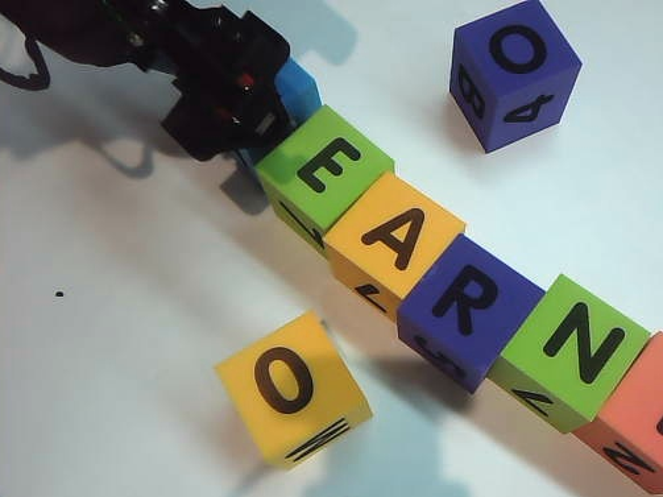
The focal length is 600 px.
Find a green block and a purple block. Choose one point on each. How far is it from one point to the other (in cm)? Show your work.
Green block: at (564, 361), depth ≈ 24.0 cm
Purple block: at (461, 313), depth ≈ 24.9 cm
Offset in the image plane ≈ 4.5 cm
Depth offset = 24.9 − 24.0 = 0.9 cm
Straight-line distance = √(offset in the image plane² + depth offset²) = √(4.5² + 0.9²) = 4.6 cm
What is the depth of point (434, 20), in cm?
37.8
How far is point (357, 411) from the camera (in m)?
0.268
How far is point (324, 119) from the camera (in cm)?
28.9
